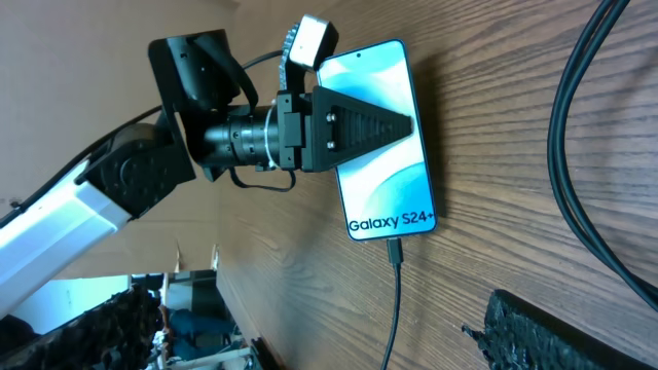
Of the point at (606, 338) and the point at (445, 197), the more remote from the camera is the point at (445, 197).
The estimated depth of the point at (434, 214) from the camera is 10.2 in.
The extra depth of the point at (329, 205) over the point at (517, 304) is 14.1 in.
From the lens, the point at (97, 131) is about 31.8 in away.
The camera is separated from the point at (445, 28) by 11.1 in.
